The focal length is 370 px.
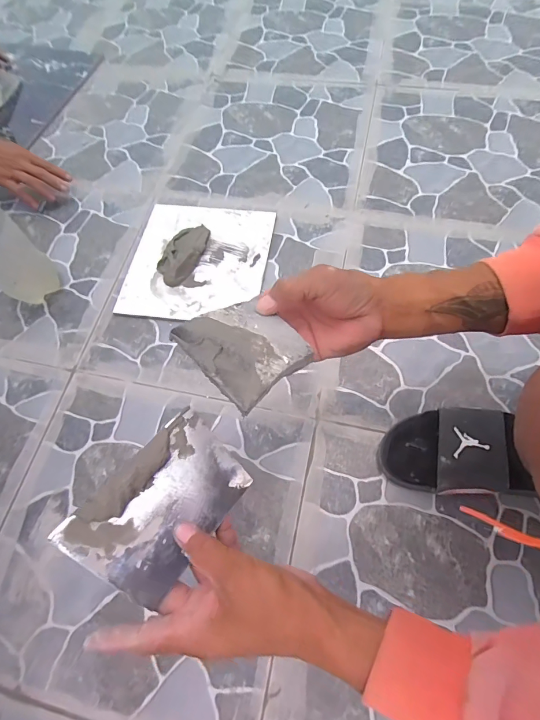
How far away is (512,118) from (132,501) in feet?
3.162

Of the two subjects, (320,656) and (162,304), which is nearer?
(320,656)

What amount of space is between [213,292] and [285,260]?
13.7cm

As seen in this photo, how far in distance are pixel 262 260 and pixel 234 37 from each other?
0.656 meters

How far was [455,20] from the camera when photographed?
2.864 feet

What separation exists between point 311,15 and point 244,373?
1.057 meters

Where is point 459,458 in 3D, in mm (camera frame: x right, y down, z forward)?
(229, 119, 445)

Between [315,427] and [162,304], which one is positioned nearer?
[315,427]

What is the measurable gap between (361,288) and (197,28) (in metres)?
0.994

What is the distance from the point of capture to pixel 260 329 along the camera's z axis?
29.3cm

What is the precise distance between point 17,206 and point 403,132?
2.586 feet

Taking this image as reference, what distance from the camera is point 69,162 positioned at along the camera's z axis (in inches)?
30.25

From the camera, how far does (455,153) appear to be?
0.714 meters

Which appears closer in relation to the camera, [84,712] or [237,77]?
[84,712]

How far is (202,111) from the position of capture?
31.54 inches

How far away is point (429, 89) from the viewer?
787 mm

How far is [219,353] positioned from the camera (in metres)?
0.269

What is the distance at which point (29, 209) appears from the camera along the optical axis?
72.4 centimetres

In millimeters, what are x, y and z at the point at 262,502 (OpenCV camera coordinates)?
(-10, 191, 495)

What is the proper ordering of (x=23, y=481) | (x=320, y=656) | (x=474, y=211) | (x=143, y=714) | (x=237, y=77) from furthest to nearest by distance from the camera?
1. (x=237, y=77)
2. (x=474, y=211)
3. (x=23, y=481)
4. (x=143, y=714)
5. (x=320, y=656)

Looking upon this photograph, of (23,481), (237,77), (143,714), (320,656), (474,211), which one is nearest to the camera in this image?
(320,656)

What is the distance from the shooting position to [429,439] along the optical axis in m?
0.466

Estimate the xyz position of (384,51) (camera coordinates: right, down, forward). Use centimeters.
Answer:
(26.0, -70.2, 83.9)
